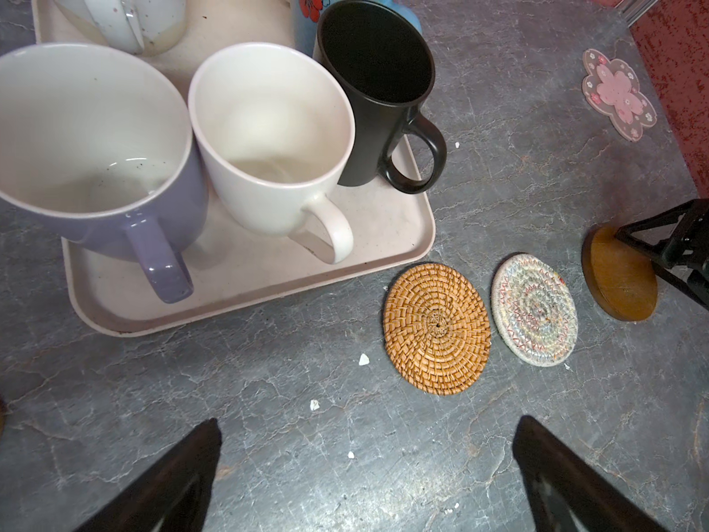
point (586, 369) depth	30 cm.
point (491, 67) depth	38 cm.
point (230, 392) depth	21 cm.
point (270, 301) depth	23 cm.
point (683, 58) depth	50 cm.
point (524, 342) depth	28 cm.
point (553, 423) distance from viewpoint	28 cm.
